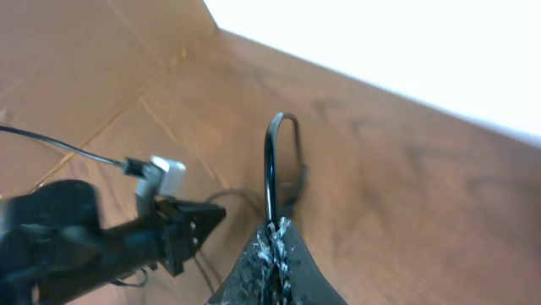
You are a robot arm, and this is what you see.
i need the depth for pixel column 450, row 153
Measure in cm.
42.1 cm.
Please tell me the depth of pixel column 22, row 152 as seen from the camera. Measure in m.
0.717 m.
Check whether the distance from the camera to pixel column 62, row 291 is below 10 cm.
No.
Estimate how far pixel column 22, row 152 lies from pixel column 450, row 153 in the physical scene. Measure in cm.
97.8 cm.
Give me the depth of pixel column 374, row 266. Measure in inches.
15.0 in.
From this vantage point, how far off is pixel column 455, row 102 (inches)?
17.3 in.
